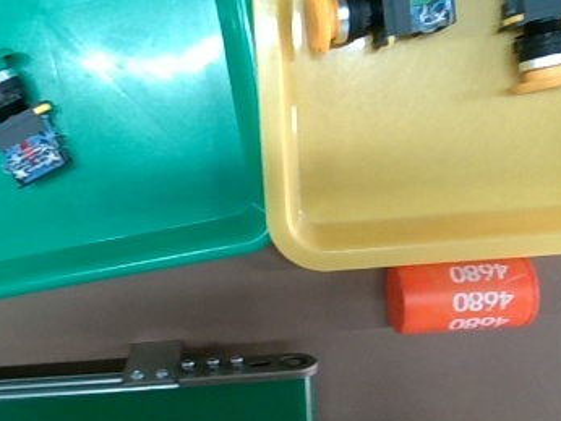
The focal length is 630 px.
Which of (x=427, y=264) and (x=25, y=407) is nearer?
(x=25, y=407)

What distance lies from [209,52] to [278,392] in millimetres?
210

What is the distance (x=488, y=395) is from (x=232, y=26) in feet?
0.993

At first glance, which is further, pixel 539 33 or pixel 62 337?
pixel 62 337

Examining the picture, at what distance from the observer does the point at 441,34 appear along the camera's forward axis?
15.94 inches

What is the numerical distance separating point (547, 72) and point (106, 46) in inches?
10.24

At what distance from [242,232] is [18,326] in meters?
0.170

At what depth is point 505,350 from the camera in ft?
1.455

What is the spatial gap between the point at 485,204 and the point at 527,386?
13.3 cm

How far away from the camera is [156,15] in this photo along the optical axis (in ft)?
1.267

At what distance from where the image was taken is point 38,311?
0.410 metres

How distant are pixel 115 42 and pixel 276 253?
0.551 feet

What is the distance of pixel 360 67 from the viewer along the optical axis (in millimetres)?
403

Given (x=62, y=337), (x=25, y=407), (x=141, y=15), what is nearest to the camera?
(x=25, y=407)

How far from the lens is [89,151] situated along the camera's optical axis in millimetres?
396

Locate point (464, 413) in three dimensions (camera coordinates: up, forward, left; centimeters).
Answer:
(-14.4, 45.0, -12.8)

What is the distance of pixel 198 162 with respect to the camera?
403 mm

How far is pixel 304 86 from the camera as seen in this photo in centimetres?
40.1

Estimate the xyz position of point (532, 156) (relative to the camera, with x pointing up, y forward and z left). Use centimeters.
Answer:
(3.3, 42.2, -15.7)

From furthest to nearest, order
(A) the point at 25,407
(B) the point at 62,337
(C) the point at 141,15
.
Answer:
(B) the point at 62,337, (C) the point at 141,15, (A) the point at 25,407

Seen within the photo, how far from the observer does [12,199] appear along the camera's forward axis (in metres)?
0.396

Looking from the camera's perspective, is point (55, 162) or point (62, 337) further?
point (62, 337)

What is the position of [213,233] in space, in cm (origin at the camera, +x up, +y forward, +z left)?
(-1.5, 40.0, 4.4)
